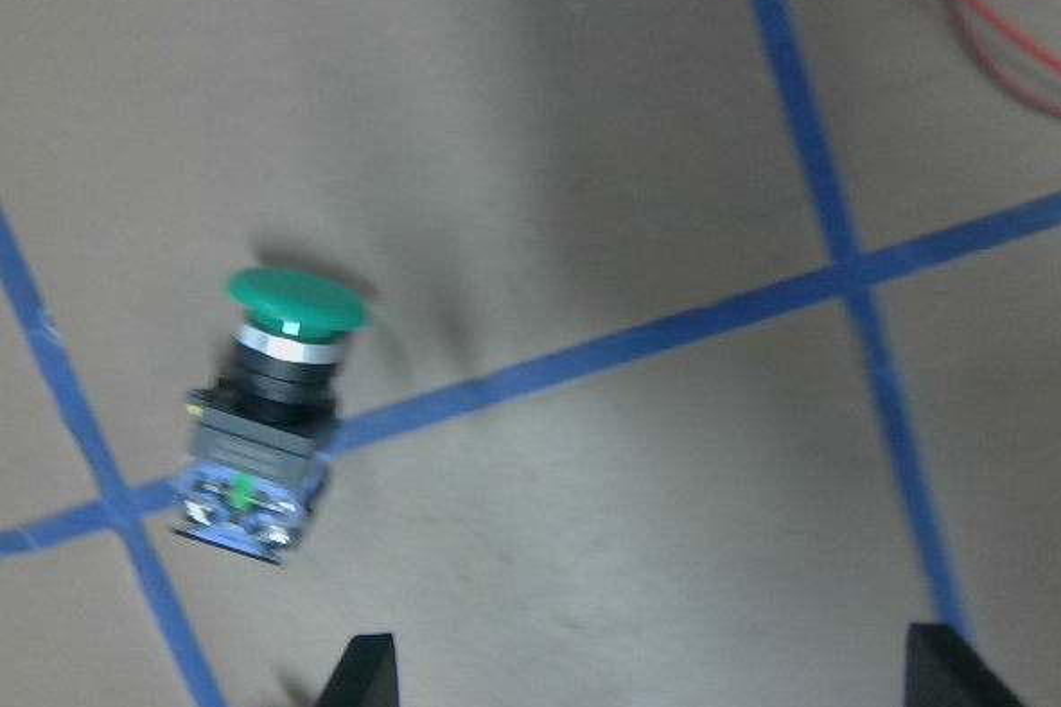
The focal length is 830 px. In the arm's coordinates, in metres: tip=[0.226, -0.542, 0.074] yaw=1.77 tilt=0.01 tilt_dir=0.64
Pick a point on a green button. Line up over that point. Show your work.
Green button: at (300, 305)
Going straight down, the gripper lands at: (619, 487)
Gap right in the image ≈ -0.086 m
Gap up in the image ≈ 0.063 m
Image right, in the arm's axes = (cos(yaw), sin(yaw)) = (cos(1.77), sin(1.77)) = (-0.198, 0.980)
Image up, in the arm's axes = (-sin(yaw), cos(yaw)) = (-0.980, -0.198)
Move = gap right × image right + gap up × image up = -0.086 × (-0.198, 0.980) + 0.063 × (-0.980, -0.198) = (-0.045, -0.097) m
New position = tip + move = (0.226, -0.542) + (-0.045, -0.097) = (0.181, -0.639) m
Distance to move = √((-0.045)² + (-0.097)²) = 0.107 m
Lined up before moving (within 0.02 m)? 0.107 ≥ 0.02, so no
